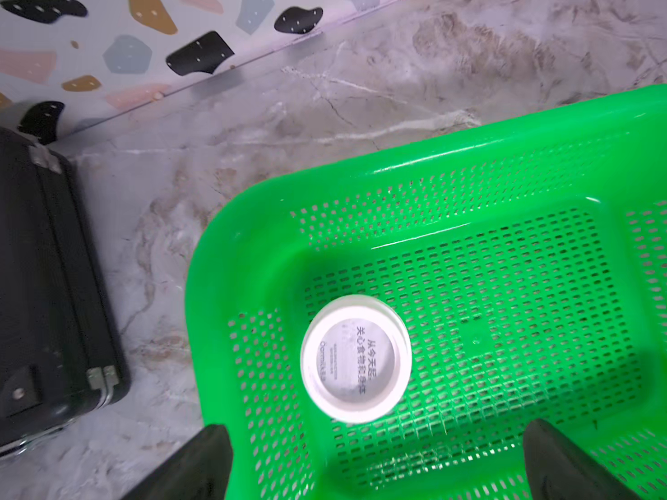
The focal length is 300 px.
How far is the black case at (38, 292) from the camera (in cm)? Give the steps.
Actual span ≈ 21.0 cm
Opposite edges: (38, 144), (38, 440)
Apparent span = 440 - 144 = 296 px
Depth = focal length * actual span / apparent span = 300 * 21.0 / 296 = 21.3 cm
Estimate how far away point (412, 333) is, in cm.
25.9
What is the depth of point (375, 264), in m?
0.264
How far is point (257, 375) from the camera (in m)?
0.202
